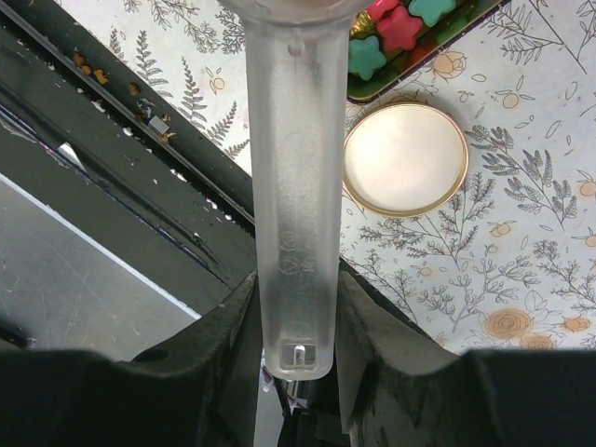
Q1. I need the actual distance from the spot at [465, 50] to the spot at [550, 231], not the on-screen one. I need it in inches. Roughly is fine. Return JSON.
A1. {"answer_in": 6}

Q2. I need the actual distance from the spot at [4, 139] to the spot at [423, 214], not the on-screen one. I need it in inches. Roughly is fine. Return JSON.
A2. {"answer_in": 13}

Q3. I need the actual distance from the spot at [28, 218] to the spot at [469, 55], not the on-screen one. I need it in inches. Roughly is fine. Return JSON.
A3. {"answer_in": 15}

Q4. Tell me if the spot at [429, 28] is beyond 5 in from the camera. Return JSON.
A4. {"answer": true}

